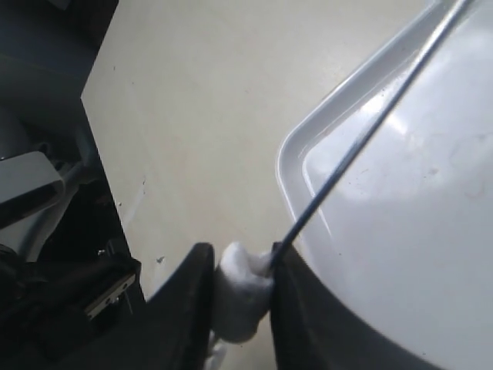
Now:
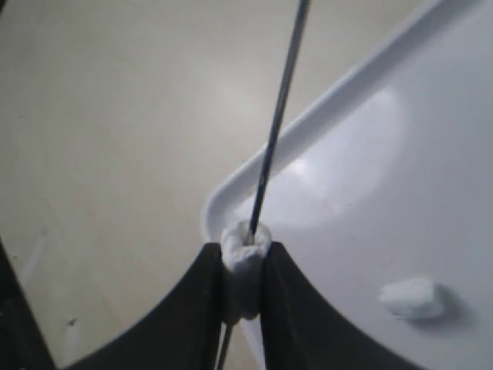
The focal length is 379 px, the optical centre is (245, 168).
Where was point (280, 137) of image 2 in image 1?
[359, 74]
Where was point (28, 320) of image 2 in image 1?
[127, 256]
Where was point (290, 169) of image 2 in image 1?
[369, 105]
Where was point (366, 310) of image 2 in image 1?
[445, 251]
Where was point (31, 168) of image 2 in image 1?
[136, 126]
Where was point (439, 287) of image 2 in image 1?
out of view
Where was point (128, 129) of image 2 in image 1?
[215, 82]
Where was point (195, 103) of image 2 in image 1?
[277, 50]
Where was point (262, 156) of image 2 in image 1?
[339, 93]
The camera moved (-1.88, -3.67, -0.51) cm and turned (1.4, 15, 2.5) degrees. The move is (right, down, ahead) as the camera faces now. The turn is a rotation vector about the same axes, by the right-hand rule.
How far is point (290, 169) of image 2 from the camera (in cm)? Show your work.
Match in image 1: (369, 105)
Lens distortion: small
Corrected for the turn = (369, 105) rotated by (-1.4, -15, -2.5) degrees = (263, 114)
Parallax in y = 114 − 169 = -55 px
Pixels from centre = 114 − 168 = -54 px
Depth = (focal length × move down − pixels from centre × move ahead) ÷ parallax = (379 × (-3.67) − (-54) × (-0.51)) ÷ (-55) = (-1390.93 − 27.54) ÷ (-55) = -1418.47 ÷ (-55) = 25.8 cm
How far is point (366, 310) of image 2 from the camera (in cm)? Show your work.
Match in image 1: (445, 251)
Lens distortion: small
Corrected for the turn = (445, 251) rotated by (-1.4, -15, -2.5) degrees = (335, 246)
Parallax in y = 246 − 310 = -64 px
Pixels from centre = 246 − 168 = 78 px
Depth = (focal length × move down − pixels from centre × move ahead) ÷ parallax = (379 × (-3.67) − 78 × (-0.51)) ÷ (-64) = (-1390.93 − (-39.78)) ÷ (-64) = -1351.15 ÷ (-64) = 21.1 cm
